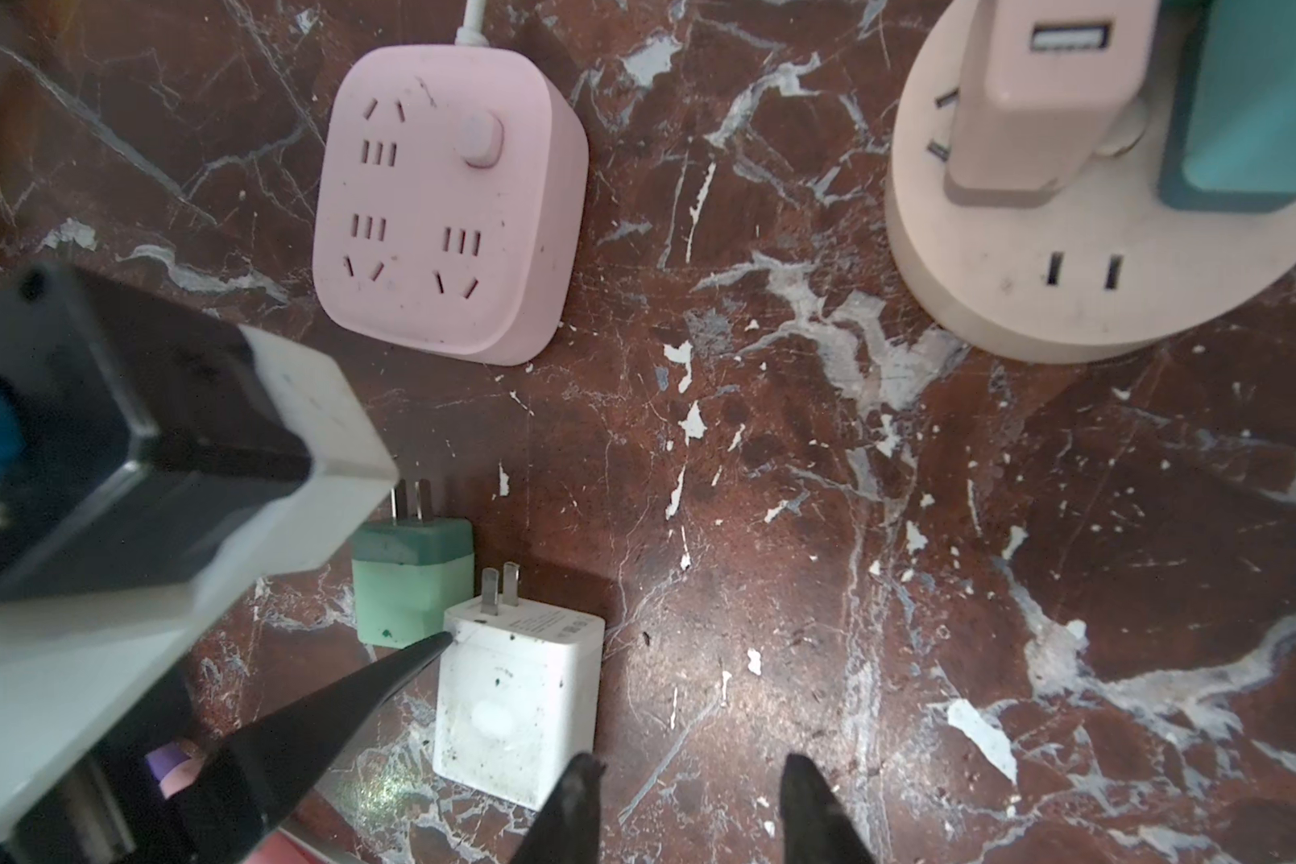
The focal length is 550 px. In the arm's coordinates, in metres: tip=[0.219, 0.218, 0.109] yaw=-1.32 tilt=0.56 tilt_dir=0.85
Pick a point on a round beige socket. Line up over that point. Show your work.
Round beige socket: pixel (1060, 274)
Spot straight below the gripper: (774, 617)
Error right in the image ≈ 0.077 m
Error up in the image ≈ 0.096 m
Image right, in the arm's axes = (cos(yaw), sin(yaw)) = (cos(-1.32), sin(-1.32)) = (0.248, -0.969)
Image up, in the arm's axes = (-sin(yaw), cos(yaw)) = (0.969, 0.248)
Move = error right × image right + error up × image up = 0.077 × (0.248, -0.969) + 0.096 × (0.969, 0.248) = (0.112, -0.051) m
New position = tip + move = (0.219, 0.218) + (0.112, -0.051) = (0.331, 0.167) m
Length of the move = √(0.112² + (-0.051)²) = 0.123 m
Lined up before moving (within 0.02 m)? 0.123 ≥ 0.02, so no
